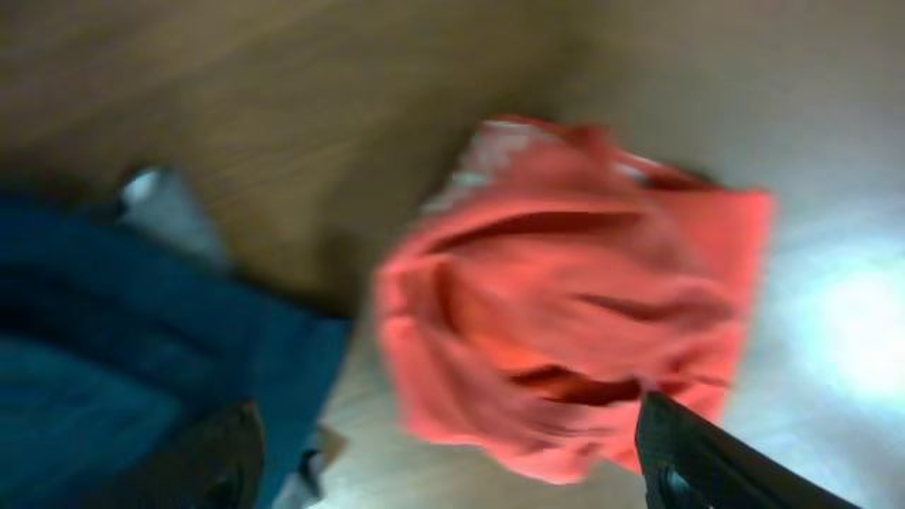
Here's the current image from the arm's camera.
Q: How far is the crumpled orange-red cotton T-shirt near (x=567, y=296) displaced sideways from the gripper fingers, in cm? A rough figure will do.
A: Right: 6 cm.
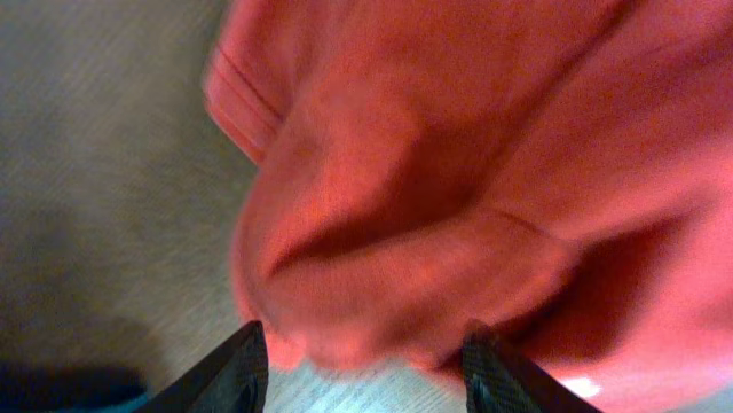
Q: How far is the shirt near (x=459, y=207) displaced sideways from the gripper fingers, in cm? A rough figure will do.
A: Right: 4 cm.
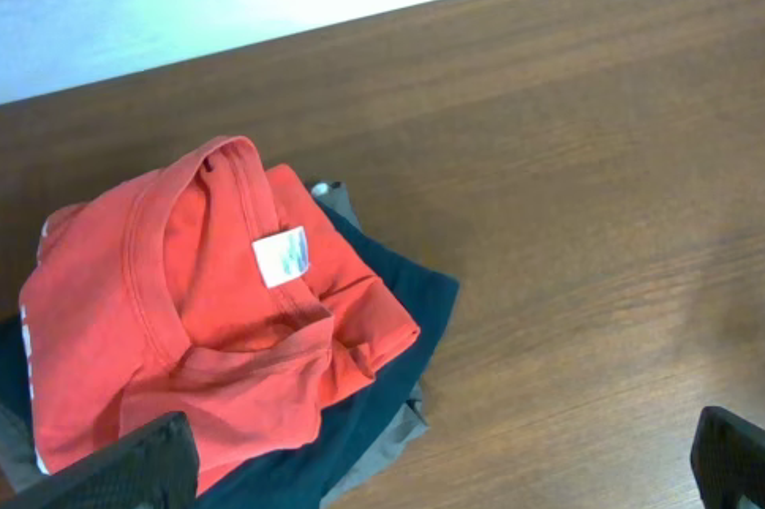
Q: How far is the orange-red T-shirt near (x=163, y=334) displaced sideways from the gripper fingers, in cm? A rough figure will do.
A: Left: 18 cm.
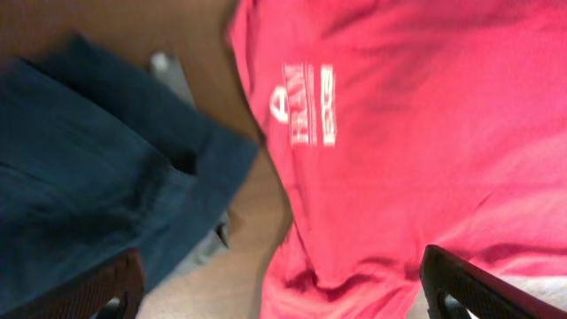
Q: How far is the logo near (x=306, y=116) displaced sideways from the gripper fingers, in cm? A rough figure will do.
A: Right: 3 cm.
